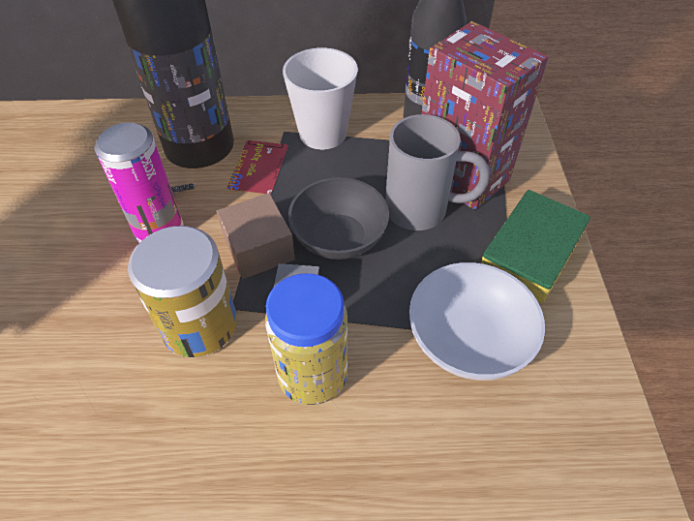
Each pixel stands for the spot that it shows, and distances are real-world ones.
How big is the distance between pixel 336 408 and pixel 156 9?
0.40m

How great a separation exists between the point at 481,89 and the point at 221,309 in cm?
31.3

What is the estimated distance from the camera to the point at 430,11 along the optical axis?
60.8 centimetres

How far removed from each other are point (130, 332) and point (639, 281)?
1.49 m

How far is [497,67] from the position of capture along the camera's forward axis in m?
0.53

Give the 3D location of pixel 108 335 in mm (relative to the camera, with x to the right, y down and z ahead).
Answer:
(-231, 72, 549)

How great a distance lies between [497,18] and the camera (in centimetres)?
244.5

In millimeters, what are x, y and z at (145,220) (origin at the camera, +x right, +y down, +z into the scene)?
(-204, -41, 573)

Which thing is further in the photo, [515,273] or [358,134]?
[358,134]

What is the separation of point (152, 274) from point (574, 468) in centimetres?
37.9

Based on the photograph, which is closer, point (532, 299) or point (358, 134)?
point (532, 299)

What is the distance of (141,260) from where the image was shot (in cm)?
46.4

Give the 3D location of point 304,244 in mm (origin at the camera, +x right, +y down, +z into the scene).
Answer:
(-43, -16, 570)

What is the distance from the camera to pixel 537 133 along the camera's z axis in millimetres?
724

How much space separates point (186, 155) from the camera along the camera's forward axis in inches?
26.41

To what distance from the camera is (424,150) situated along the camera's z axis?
0.62 meters

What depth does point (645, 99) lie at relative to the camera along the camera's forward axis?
2110 mm

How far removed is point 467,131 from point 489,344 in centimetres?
21.4

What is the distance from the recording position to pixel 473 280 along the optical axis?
0.56m

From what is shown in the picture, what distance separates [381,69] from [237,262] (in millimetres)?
675
